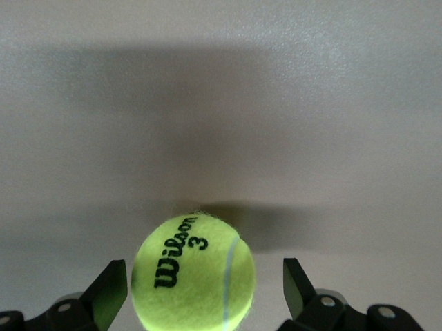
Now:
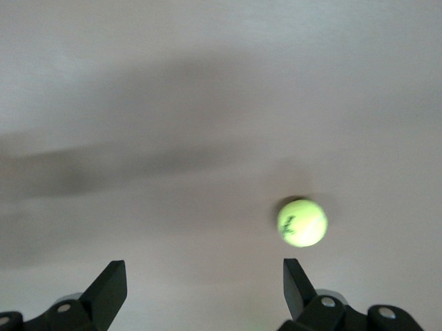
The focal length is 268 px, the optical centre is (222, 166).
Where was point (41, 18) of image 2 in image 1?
out of view
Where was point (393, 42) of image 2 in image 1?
[385, 180]
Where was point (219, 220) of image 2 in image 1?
out of view
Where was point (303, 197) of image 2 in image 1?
out of view
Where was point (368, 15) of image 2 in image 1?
[346, 122]
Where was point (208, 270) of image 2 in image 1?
out of view
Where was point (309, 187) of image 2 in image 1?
out of view
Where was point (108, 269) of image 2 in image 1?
on the gripper
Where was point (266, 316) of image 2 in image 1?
out of view
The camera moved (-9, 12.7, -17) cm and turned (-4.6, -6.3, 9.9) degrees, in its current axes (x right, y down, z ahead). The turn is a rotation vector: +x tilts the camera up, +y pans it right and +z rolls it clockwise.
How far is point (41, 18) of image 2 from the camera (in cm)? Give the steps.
Match in image 1: out of view, so can't triangulate
Depth ≈ 32.9 cm
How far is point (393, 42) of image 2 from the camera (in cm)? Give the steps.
Match in image 1: (385, 180)
Lens distortion: small
With the camera's turn undone = (385, 180) rotated by (4.6, 6.3, -9.9) degrees = (427, 126)
Shift in y = 126 − 42 = 84 px
Pixels from centre = 126 − 166 = -40 px
Depth = (focal length × move down − pixels from centre × move ahead) ÷ shift = (268 × 12.7 − (-40) × (-17)) ÷ 84 = (3403.6 − 680) ÷ 84 = 2723.6 ÷ 84 = 32.4 cm
